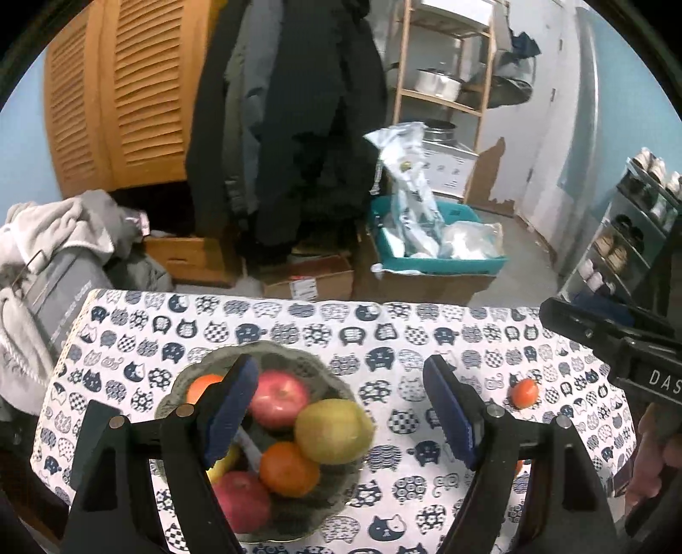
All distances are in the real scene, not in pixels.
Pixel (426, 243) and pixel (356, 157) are 10.5 inches apart.
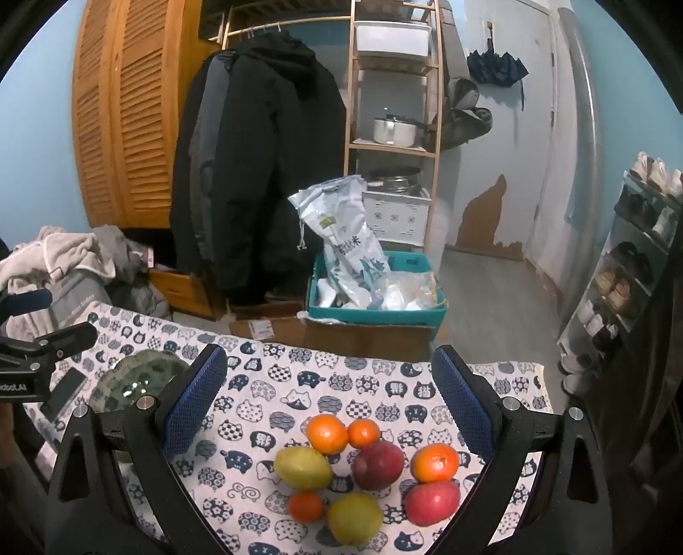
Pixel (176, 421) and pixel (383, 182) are 35.9 inches apart.
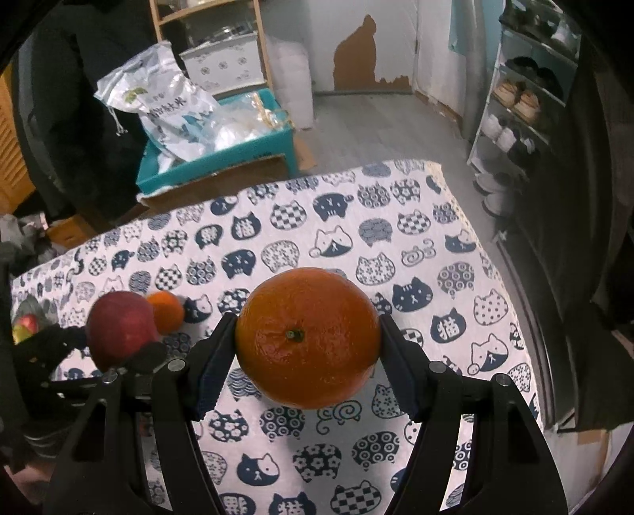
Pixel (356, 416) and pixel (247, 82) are 30.4 inches apart.
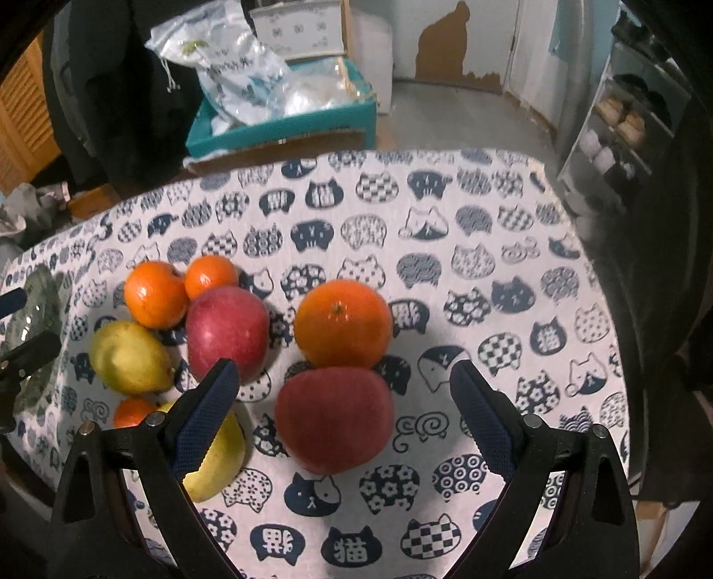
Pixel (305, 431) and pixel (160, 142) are 29.6 inches apart.
